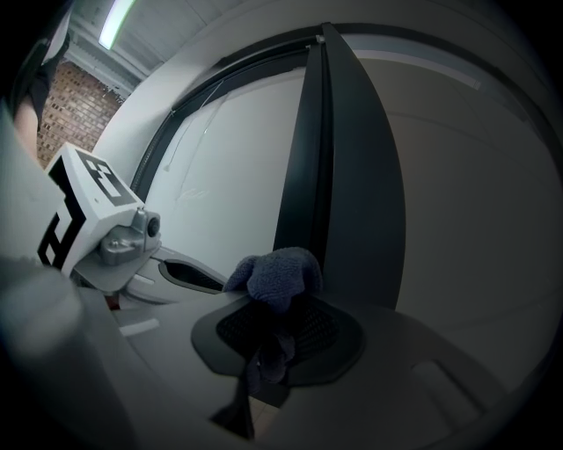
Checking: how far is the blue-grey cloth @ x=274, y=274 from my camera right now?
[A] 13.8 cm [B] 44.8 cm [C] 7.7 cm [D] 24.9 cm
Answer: C
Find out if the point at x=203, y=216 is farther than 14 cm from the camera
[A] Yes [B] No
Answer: A
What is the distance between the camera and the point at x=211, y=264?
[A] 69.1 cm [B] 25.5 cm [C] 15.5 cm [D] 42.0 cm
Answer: B
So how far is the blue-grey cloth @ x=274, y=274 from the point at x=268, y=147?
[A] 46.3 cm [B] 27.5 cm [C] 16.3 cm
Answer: B
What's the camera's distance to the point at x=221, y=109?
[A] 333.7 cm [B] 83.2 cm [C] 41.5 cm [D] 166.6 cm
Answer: C
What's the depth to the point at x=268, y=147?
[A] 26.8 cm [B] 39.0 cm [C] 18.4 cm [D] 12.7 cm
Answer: A
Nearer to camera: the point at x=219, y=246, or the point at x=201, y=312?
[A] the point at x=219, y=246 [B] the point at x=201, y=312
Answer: B
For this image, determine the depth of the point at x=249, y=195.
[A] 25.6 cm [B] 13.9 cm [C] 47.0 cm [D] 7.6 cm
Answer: A
